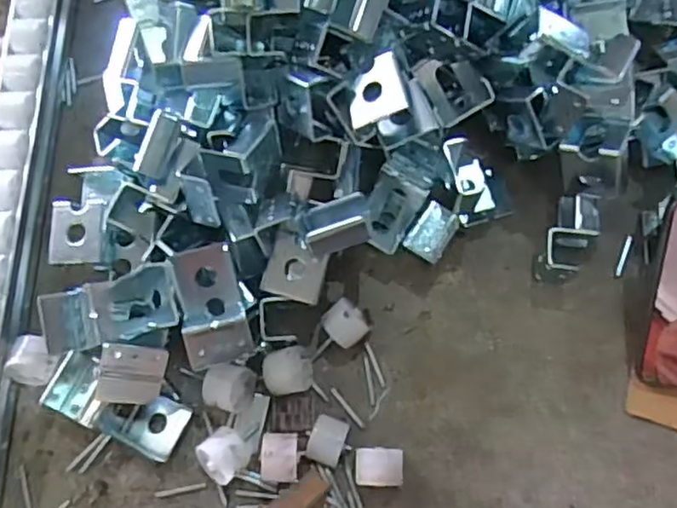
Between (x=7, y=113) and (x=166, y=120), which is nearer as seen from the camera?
(x=166, y=120)

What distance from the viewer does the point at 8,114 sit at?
53.9 cm

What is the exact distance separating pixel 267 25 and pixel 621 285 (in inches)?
14.04

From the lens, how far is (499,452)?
492 mm

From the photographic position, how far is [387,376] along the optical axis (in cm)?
50.9

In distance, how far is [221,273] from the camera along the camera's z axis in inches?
18.80

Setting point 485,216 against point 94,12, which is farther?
point 94,12

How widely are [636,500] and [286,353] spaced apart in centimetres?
28.7

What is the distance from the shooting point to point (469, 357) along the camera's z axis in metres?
0.51

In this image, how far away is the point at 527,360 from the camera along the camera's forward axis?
1.686 ft

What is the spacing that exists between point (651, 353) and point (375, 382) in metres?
0.21

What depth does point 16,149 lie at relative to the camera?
0.53m

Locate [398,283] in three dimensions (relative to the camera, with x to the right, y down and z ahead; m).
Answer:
(0.051, 0.025, 0.535)

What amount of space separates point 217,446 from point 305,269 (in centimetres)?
14.3

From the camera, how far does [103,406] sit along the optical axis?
1.557 feet

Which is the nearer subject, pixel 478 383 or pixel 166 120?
pixel 166 120

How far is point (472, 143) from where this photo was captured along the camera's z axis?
565 mm

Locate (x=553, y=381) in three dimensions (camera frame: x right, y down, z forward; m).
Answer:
(0.172, 0.102, 0.509)

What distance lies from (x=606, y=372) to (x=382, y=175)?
0.24m

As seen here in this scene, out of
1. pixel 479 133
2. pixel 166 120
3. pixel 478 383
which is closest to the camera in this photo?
pixel 166 120

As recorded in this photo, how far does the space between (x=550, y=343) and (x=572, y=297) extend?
0.04 metres

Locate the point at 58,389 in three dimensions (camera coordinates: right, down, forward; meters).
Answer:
(-0.207, 0.100, 0.475)

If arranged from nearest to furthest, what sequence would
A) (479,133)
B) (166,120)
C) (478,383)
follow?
(166,120) → (478,383) → (479,133)
